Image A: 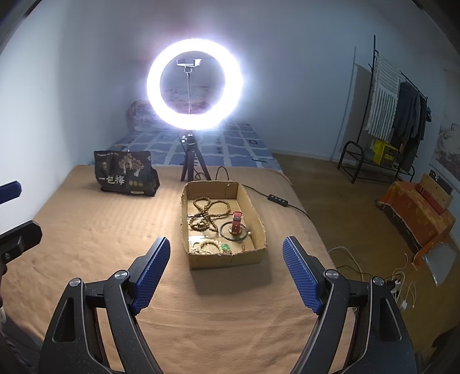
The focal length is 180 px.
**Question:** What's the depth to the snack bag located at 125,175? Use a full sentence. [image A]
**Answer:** Seen from the camera, the snack bag located at 125,175 lies at a depth of 0.510 metres.

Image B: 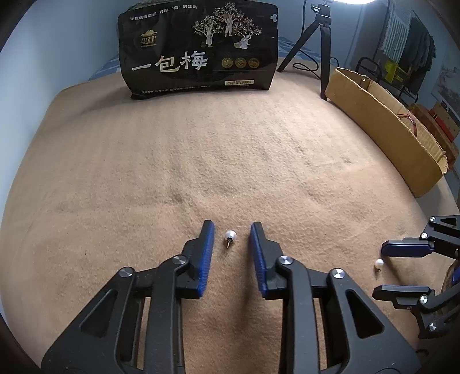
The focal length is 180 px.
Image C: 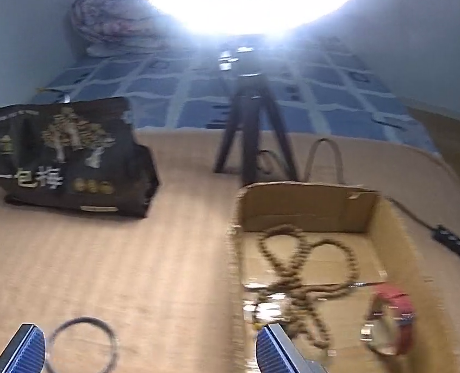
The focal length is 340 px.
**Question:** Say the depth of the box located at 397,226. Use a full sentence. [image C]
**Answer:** Seen from the camera, the box located at 397,226 lies at a depth of 0.314 metres.

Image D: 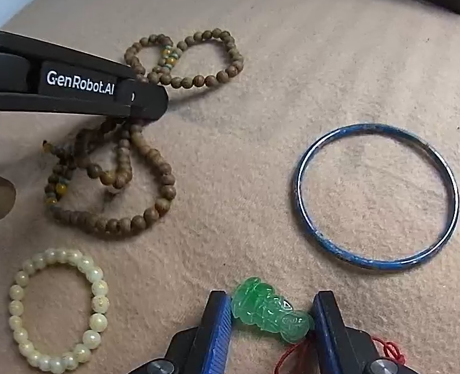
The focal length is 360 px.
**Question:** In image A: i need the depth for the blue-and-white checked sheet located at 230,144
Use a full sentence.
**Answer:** Seen from the camera, the blue-and-white checked sheet located at 230,144 lies at a depth of 1.051 metres.

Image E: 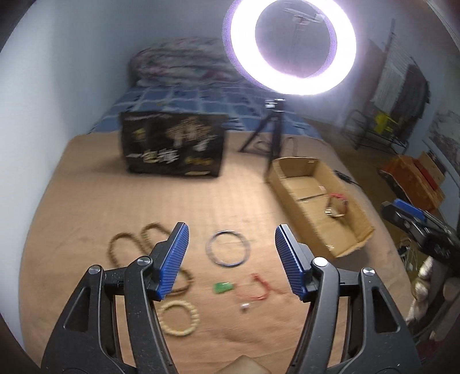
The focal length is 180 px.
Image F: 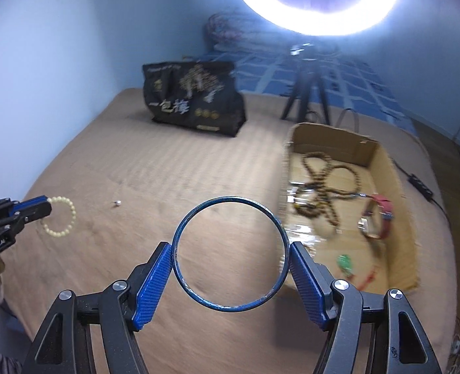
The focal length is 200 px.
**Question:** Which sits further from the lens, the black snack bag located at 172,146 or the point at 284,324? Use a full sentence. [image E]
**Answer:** Checking the point at 284,324 against the black snack bag located at 172,146, the farther from the camera turns out to be the black snack bag located at 172,146.

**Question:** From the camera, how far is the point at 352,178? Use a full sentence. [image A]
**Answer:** The point at 352,178 lies at roughly 1.491 metres from the camera.

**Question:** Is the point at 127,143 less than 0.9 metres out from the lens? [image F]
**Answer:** yes

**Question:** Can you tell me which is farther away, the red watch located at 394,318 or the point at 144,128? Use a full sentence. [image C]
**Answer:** Of the red watch located at 394,318 and the point at 144,128, the one sitting further away is the point at 144,128.

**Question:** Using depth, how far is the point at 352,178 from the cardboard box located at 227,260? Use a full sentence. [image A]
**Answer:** From the point at 352,178 to the cardboard box located at 227,260 it is 1.767 metres.

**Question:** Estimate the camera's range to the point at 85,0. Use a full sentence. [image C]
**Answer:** The estimated depth of the point at 85,0 from the camera is 0.899 metres.

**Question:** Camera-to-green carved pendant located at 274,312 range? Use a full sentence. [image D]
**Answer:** Measured from the camera, the green carved pendant located at 274,312 is 0.118 metres away.

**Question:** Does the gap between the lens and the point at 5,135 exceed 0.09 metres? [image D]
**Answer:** yes

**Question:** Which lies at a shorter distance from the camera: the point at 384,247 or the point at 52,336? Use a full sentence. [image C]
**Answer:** Between the point at 384,247 and the point at 52,336, the lens is nearest to the point at 52,336.

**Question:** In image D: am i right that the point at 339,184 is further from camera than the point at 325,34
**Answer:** no

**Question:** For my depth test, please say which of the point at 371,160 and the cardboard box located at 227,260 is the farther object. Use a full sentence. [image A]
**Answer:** In terms of distance to the camera, between the point at 371,160 and the cardboard box located at 227,260 the larger belongs to the point at 371,160.

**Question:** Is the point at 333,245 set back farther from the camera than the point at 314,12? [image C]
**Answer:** yes

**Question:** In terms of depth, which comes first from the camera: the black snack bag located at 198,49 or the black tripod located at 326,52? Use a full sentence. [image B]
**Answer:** Comparing the black snack bag located at 198,49 and the black tripod located at 326,52, the smaller distance from the camera belongs to the black snack bag.

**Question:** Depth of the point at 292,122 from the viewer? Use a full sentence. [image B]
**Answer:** From where the picture was taken, the point at 292,122 is about 0.209 metres away.

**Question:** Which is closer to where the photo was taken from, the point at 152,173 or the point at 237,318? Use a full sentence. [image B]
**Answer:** Of the point at 152,173 and the point at 237,318, the shallower in depth is the point at 237,318.

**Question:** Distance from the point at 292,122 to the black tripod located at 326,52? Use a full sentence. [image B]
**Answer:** The direct distance between the black tripod located at 326,52 and the point at 292,122 works out to 0.197 metres.

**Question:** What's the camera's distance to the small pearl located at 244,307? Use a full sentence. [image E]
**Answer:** From the lens, the small pearl located at 244,307 is about 0.221 metres away.

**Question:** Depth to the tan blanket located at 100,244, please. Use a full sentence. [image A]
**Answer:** The camera's distance to the tan blanket located at 100,244 comes out to 0.351 metres.

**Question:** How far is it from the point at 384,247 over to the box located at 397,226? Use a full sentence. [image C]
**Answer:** In the real scene, the point at 384,247 and the box located at 397,226 are separated by 0.030 metres, point to point.

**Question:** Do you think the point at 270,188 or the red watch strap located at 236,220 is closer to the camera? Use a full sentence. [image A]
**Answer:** Of the two, the point at 270,188 and the red watch strap located at 236,220, the one nearest the camera is the red watch strap located at 236,220.

